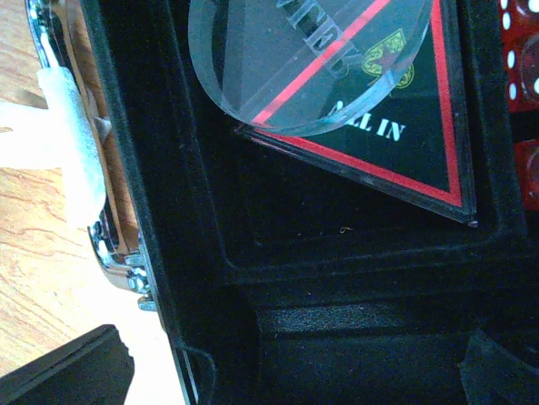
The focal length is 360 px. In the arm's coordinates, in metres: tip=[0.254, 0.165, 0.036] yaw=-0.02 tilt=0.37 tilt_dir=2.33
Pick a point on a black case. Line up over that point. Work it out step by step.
Black case: pixel (307, 328)
Going straight down, the gripper lands at: (311, 312)
Offset right in the picture: about -0.001 m
Offset up in the picture: about -0.006 m
Picture right, in the arm's axes = (cos(yaw), sin(yaw)) = (cos(-0.02), sin(-0.02)) = (1.000, -0.020)
Picture up, in the arm's axes = (-sin(yaw), cos(yaw)) = (0.020, 1.000)
Move = offset right * picture right + offset up * picture up = -0.001 * (1.000, -0.020) + (-0.006) * (0.020, 1.000) = (-0.001, -0.006) m
Goal = tip + move = (0.254, 0.165) + (-0.001, -0.006) = (0.253, 0.159) m
Distance to move = sqrt((-0.001)^2 + (-0.006)^2) = 0.006 m
Lined up before moving (within 0.02 m)? 0.006 < 0.02, so yes
